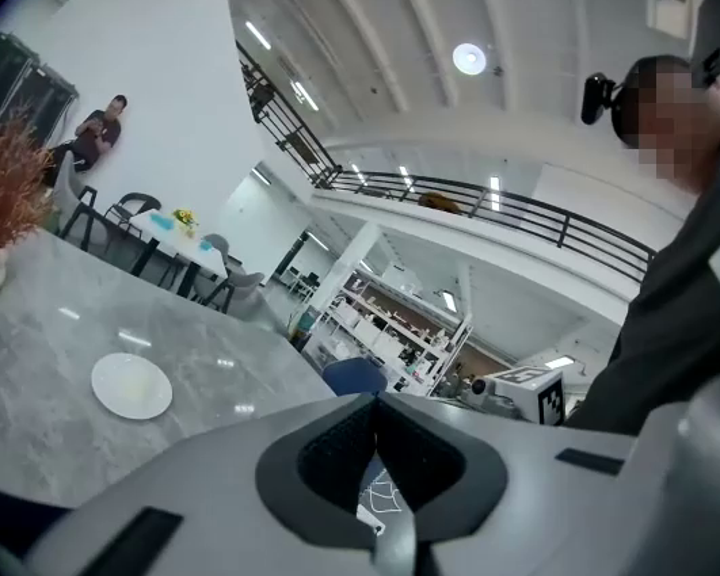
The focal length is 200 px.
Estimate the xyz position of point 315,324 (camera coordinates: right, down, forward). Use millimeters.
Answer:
(-682, 556, 3059)

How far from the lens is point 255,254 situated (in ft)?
17.448

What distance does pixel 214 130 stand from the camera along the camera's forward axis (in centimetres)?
198.0

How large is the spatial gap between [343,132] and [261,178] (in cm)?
346.3

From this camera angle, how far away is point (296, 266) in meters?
6.466

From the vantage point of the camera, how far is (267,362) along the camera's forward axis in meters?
0.674

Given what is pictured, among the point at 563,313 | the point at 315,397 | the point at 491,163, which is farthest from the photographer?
the point at 491,163

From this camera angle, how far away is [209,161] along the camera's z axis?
2.125 m

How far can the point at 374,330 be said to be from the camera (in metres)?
2.688

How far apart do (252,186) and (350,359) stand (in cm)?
517.3

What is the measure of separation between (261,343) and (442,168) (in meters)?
6.396

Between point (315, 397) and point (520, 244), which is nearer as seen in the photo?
point (315, 397)

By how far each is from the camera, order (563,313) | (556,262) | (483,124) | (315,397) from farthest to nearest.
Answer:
(483,124) → (563,313) → (556,262) → (315,397)

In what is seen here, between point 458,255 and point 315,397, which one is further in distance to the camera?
point 458,255

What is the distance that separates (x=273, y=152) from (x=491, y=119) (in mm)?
4845

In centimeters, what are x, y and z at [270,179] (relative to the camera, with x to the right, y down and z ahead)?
(-233.3, -280.3, 476.2)

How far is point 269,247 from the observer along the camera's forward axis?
5505 millimetres

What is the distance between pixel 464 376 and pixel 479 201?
4071mm

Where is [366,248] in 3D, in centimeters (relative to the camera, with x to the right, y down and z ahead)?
(11.1, -66.2, 339.7)

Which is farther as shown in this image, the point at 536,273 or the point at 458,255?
the point at 458,255

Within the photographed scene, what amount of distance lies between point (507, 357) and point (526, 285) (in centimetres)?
351.2

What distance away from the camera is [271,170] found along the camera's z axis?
3.911 meters

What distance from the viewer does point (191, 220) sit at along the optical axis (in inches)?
50.89
